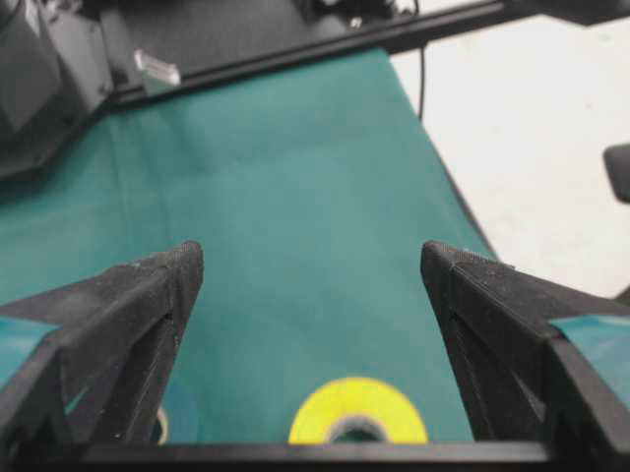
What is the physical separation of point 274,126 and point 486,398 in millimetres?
408

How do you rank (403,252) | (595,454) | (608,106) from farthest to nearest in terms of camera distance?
(608,106), (403,252), (595,454)

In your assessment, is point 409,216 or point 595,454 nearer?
point 595,454

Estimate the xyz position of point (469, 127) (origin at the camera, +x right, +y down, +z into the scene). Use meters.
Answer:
(0.419, -0.267, 1.602)

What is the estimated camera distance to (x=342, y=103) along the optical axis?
525 mm

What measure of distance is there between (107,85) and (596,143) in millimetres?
1363

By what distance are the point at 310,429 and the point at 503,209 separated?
1.199 metres

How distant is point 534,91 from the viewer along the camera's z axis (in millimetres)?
1660

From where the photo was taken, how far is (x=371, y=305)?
415 mm

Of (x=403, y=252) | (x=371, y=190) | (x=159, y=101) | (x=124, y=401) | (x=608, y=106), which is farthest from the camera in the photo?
(x=608, y=106)

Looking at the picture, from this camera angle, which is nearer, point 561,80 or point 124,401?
point 124,401

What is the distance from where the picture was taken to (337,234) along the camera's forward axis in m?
0.449

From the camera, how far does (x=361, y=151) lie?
49.3 centimetres

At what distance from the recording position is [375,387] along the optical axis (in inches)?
14.28

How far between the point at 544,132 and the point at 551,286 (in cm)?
158.4

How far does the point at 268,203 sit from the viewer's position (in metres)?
0.468

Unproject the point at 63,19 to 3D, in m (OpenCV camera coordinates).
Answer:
(-0.221, -0.195, 0.570)

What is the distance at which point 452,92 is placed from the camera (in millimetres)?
1673

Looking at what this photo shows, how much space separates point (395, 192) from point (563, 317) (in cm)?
36.9

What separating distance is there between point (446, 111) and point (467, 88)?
4.26 inches

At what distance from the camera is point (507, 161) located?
1.530 metres

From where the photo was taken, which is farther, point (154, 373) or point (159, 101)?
point (159, 101)

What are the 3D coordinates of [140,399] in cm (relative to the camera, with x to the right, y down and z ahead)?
(-3.4, 3.5, 12.8)
